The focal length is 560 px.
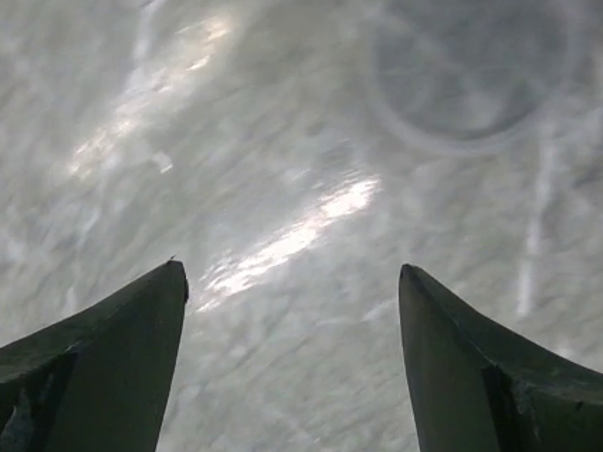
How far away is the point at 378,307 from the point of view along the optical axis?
23.2 centimetres

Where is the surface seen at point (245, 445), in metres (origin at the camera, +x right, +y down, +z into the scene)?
(-0.028, 0.112, 0.285)

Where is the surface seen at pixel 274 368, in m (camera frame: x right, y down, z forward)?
(-0.013, 0.065, 0.257)

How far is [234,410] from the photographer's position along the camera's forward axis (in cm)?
27.4

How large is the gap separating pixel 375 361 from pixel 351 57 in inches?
5.22

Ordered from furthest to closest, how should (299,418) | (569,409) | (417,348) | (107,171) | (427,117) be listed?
(299,418) > (107,171) > (427,117) > (417,348) > (569,409)

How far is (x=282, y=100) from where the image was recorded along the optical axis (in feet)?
0.644

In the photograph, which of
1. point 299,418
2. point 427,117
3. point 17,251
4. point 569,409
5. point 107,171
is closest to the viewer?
point 569,409

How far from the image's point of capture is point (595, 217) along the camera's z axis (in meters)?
0.199

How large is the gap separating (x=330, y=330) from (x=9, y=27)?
0.172m

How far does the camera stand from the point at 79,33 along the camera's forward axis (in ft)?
0.643

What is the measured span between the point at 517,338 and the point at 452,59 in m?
0.114

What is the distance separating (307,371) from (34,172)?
0.477ft

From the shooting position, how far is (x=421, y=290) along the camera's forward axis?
0.398 feet

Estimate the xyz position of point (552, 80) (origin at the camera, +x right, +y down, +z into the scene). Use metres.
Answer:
(0.083, -0.048, 0.179)

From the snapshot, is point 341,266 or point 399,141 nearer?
point 399,141

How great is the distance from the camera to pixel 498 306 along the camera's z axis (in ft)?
0.731

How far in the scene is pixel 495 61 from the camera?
0.586 ft

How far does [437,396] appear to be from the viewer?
0.343 feet

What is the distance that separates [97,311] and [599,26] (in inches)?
6.53

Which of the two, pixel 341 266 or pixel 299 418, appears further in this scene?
pixel 299 418

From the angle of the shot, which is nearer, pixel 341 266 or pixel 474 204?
pixel 474 204
